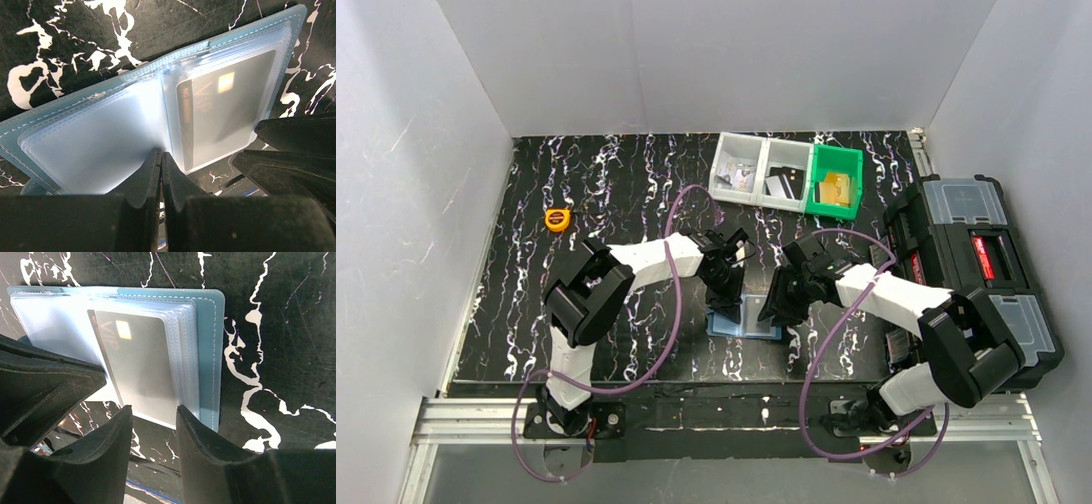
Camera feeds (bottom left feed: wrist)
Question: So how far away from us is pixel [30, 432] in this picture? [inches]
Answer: Estimated at 5.7 in.

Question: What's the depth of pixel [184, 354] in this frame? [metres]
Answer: I'd estimate 0.121 m.

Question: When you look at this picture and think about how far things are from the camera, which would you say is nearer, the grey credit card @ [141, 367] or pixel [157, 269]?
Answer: Should be pixel [157, 269].

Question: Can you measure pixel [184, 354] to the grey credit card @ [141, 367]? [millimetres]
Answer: I'd say 34 mm.

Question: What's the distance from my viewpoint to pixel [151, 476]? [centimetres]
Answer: Looks like 29.6 cm.

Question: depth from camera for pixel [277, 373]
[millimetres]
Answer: 120 mm or so.

